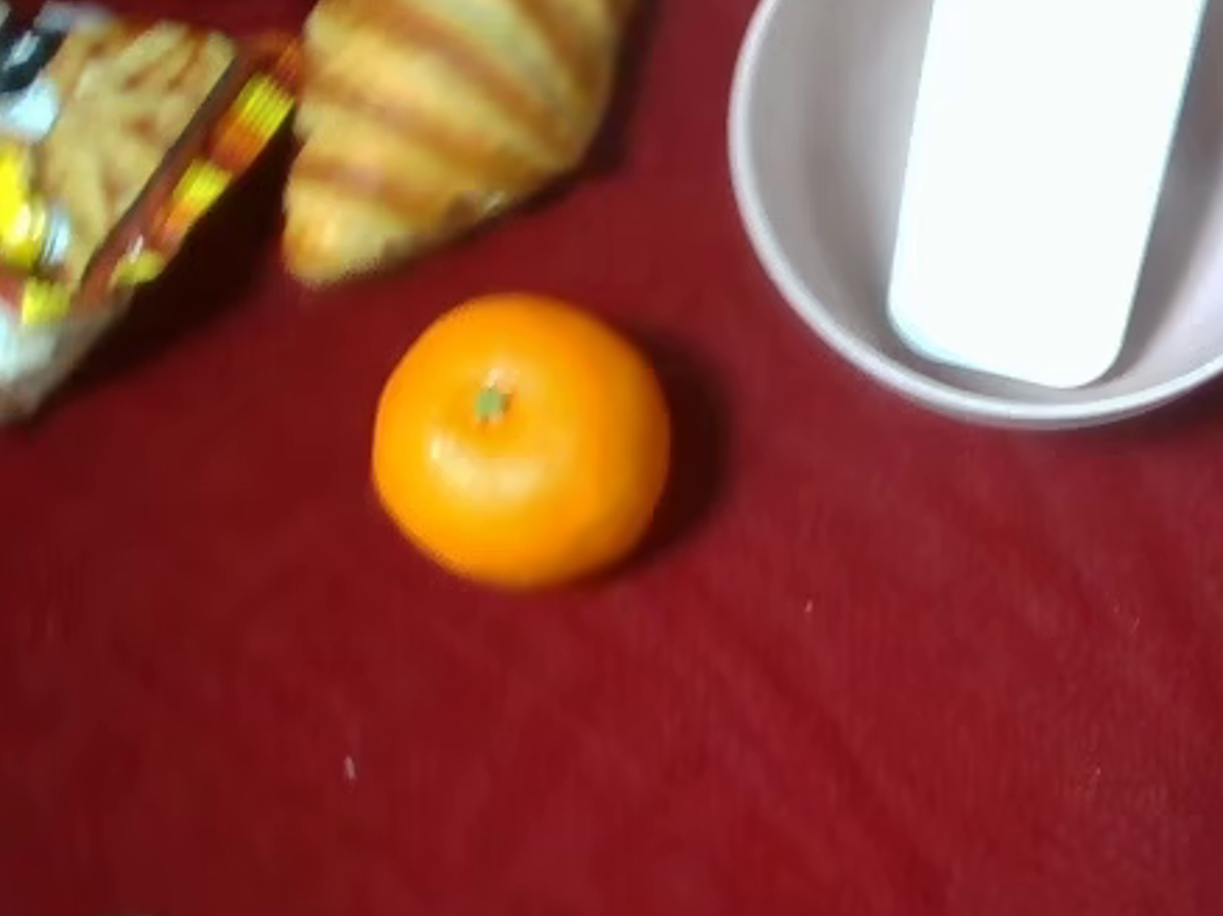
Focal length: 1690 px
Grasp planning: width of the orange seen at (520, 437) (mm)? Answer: approximately 74 millimeters
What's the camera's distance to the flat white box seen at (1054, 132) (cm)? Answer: approximately 41.8 centimeters
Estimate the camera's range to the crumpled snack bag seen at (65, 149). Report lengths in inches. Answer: approximately 18.1 inches
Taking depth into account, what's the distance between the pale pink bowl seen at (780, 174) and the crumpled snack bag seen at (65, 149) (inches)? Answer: approximately 7.7 inches
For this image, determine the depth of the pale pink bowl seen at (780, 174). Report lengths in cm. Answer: approximately 42.9 centimeters
